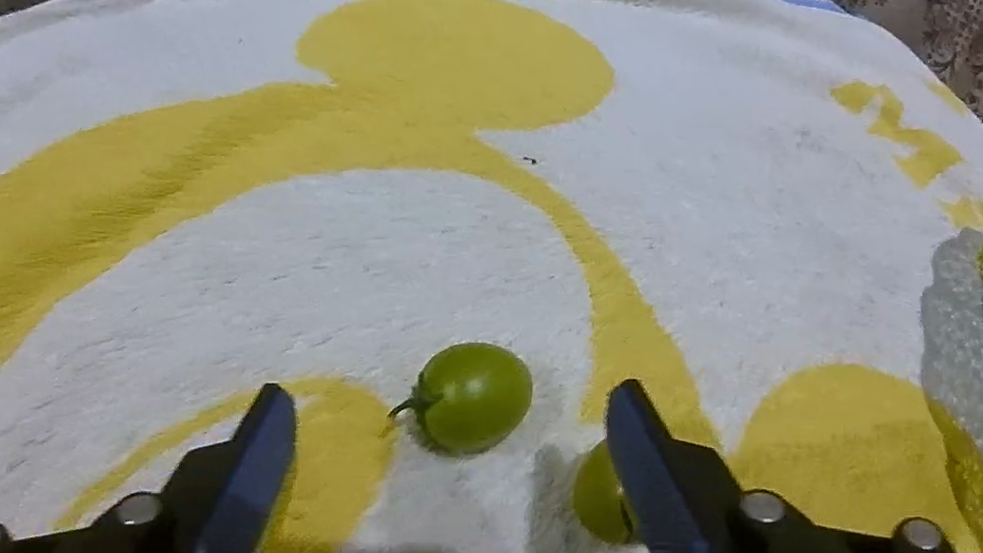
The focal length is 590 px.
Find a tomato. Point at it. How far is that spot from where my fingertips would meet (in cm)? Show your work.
Where the fingertips would meet: pixel (450, 392), depth ≈ 13.1 cm
Tomato: pixel (469, 400), depth ≈ 14.0 cm
Forward = object depth - fingertip depth = 14.0 - 13.1 = 0.9 cm
Right of the fingertips ≈ 0.5 cm
Down from the fingertips ≈ 0.4 cm
Straight-line distance = sqrt(forward^2 + right^2 + down^2) = sqrt(0.9^2 + 0.5^2 + 0.4^2) = 1.1 cm
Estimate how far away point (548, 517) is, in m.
0.140
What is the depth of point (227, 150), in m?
0.212
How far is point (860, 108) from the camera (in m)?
0.258
